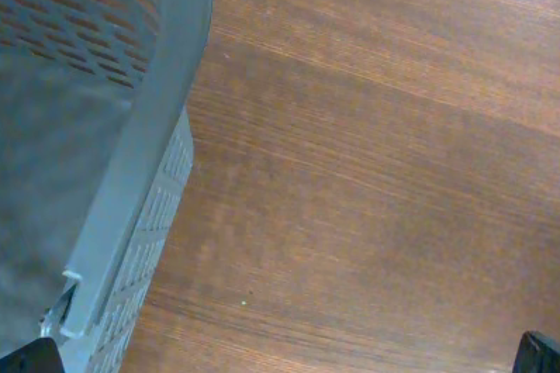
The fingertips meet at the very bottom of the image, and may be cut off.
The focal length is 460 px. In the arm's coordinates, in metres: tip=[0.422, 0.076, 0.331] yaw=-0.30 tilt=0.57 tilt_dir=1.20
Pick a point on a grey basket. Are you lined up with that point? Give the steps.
Grey basket: at (24, 45)
Spot straight below the gripper: (275, 275)
Gap right in the picture ≈ -0.223 m
Gap up in the picture ≈ 0.199 m
Picture right, in the arm's axes = (cos(yaw), sin(yaw)) = (cos(-0.30), sin(-0.30)) = (0.955, -0.296)
Picture up, in the arm's axes = (-sin(yaw), cos(yaw)) = (0.296, 0.955)
Move = gap right × picture right + gap up × picture up = -0.223 × (0.955, -0.296) + 0.199 × (0.296, 0.955) = (-0.154, 0.256) m
Target = tip + move = (0.422, 0.076) + (-0.154, 0.256) = (0.268, 0.332) m
Distance to move = √((-0.154)² + 0.256²) = 0.299 m
Lined up (within 0.02 m)? 0.299 ≥ 0.02, so no
